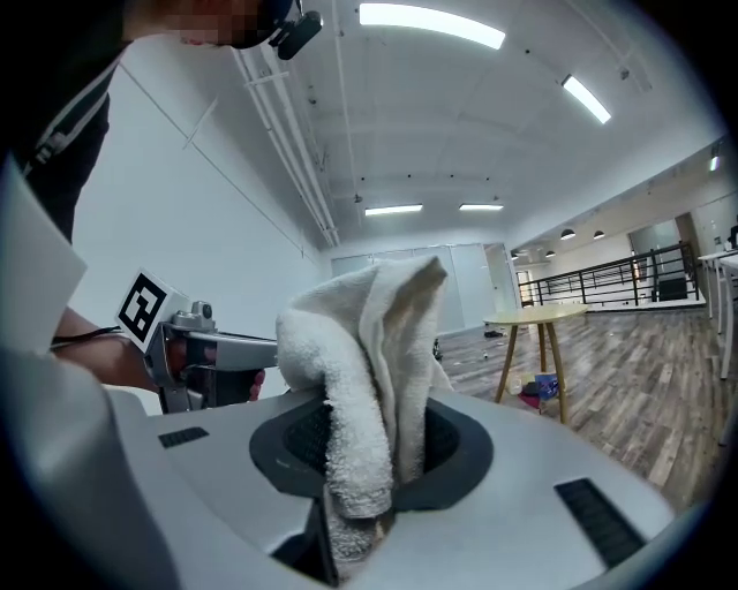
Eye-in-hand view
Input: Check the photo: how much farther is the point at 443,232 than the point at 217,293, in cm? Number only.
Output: 336
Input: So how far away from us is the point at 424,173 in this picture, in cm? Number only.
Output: 326
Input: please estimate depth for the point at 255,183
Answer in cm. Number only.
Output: 153
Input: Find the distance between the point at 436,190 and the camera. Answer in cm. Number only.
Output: 350
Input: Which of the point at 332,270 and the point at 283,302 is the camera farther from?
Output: point at 332,270
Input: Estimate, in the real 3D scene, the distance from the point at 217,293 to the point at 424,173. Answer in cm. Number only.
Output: 419
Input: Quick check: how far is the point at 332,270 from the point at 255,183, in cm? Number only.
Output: 280
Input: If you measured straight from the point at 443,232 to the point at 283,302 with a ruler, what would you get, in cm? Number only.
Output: 428
